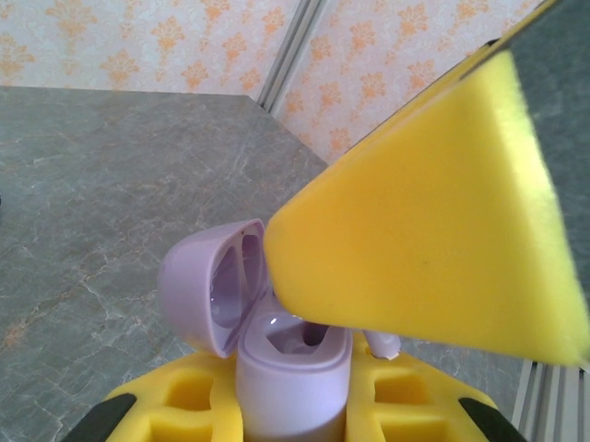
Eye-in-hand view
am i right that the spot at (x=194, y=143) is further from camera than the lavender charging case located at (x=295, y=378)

yes

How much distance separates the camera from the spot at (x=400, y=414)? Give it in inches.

It's roughly 2.4 in from the lens.

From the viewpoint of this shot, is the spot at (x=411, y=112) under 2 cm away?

no

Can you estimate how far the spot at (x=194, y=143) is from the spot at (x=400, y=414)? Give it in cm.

Somewhere around 54.7 cm.

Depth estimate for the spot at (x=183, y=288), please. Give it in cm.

6.5 cm or so.

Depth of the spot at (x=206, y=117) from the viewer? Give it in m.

Around 0.638 m.

